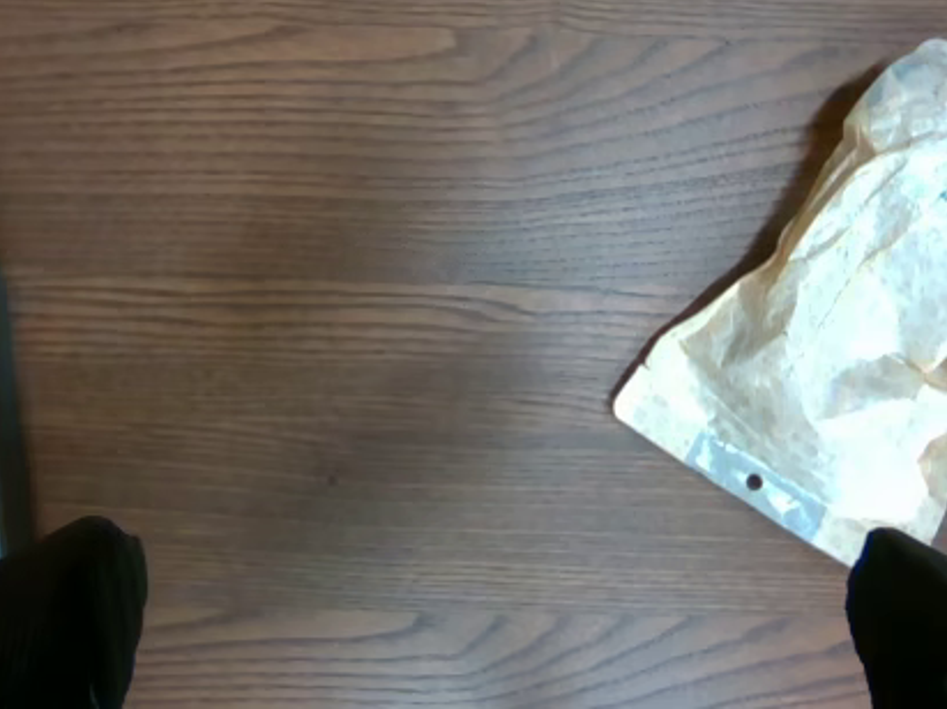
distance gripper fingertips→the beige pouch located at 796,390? 27.3 cm.
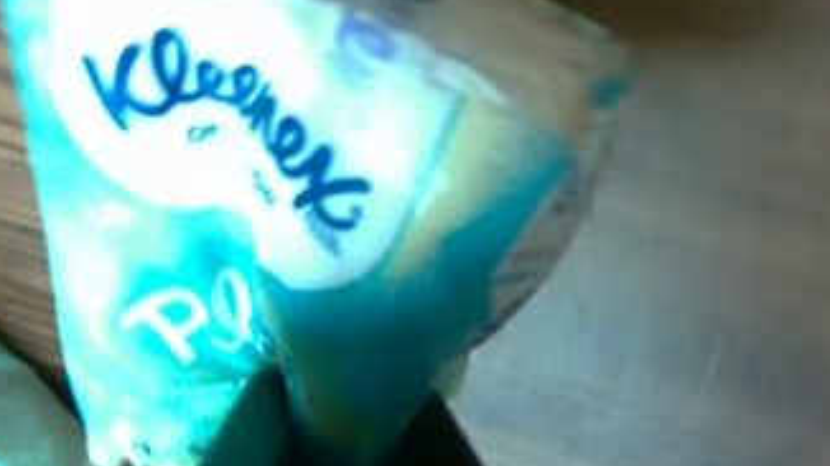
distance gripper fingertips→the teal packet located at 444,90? 4.5 cm.
